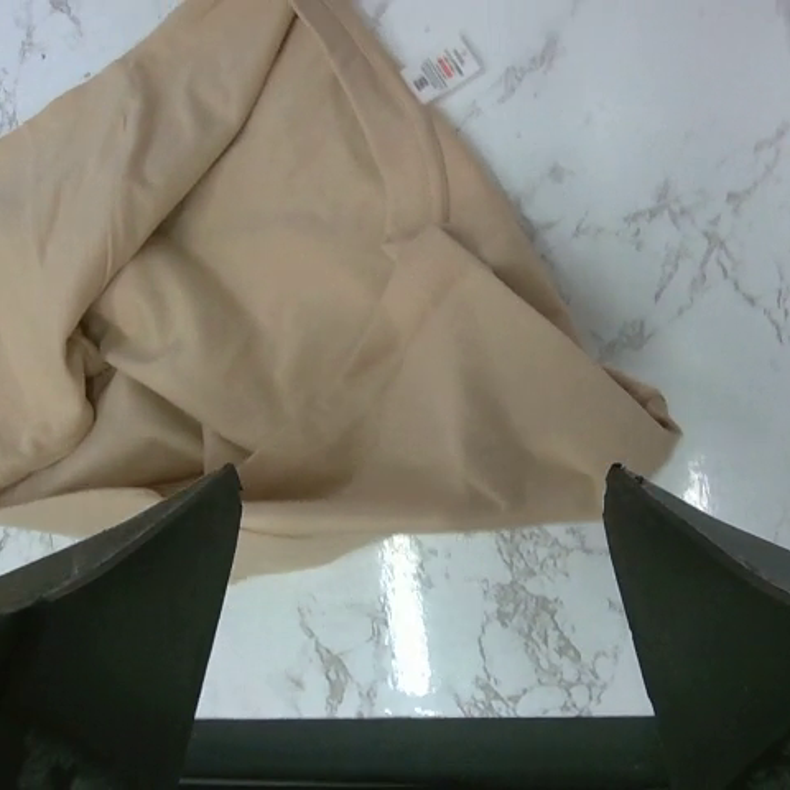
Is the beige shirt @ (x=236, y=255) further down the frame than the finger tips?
Nope
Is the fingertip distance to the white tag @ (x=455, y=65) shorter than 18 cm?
Nope
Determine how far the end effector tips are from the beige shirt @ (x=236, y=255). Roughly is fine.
Approximately 23 cm
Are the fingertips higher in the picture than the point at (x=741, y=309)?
Nope
